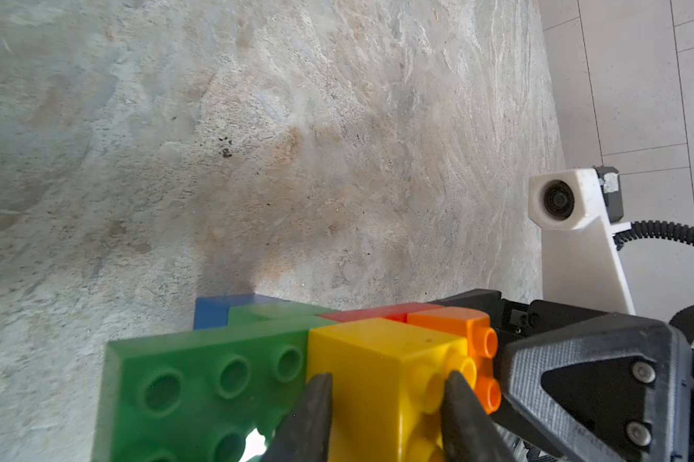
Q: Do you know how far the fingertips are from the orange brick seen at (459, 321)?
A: 3.0 centimetres
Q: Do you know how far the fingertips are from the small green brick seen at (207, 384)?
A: 4.4 centimetres
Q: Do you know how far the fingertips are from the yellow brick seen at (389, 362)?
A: 2.1 centimetres
